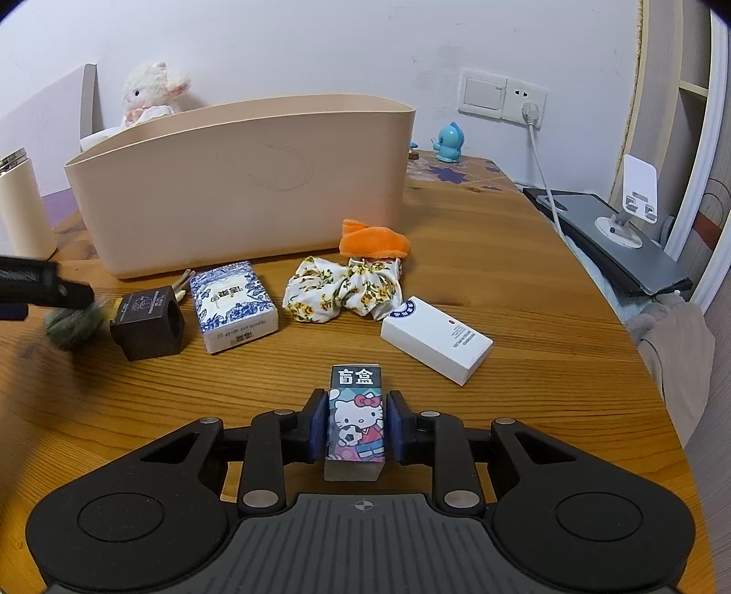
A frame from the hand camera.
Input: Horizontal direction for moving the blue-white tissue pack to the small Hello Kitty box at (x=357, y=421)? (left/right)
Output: right
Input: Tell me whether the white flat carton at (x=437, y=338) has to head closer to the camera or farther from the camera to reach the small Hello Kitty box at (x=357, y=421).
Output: closer
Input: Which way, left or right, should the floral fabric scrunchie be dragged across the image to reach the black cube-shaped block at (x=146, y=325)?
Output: left
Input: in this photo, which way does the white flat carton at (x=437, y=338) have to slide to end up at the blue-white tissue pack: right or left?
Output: left
